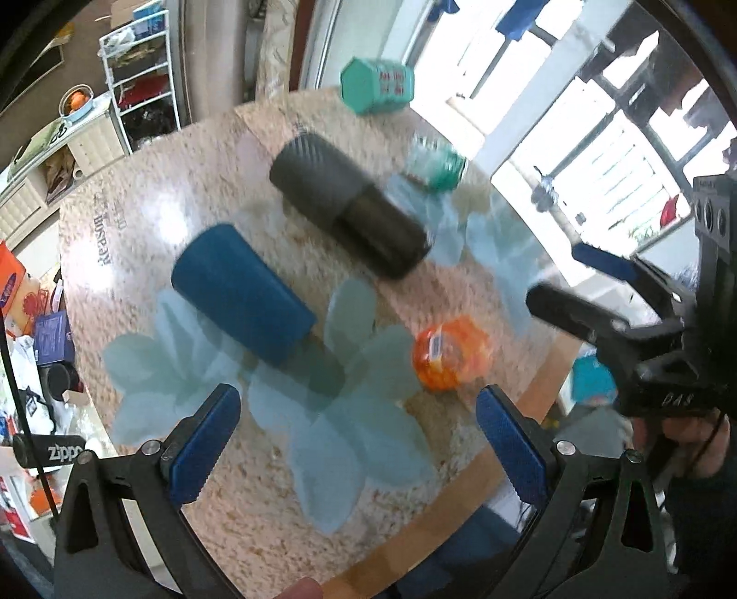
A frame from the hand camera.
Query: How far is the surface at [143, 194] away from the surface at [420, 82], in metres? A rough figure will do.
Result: 2.21 metres
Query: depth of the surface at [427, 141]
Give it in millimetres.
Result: 325 millimetres
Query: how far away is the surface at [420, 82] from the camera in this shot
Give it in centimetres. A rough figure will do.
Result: 164 centimetres
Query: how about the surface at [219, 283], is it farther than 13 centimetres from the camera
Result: Yep
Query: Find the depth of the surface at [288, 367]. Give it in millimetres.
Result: 248 millimetres
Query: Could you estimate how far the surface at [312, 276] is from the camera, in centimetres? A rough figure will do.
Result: 28 centimetres
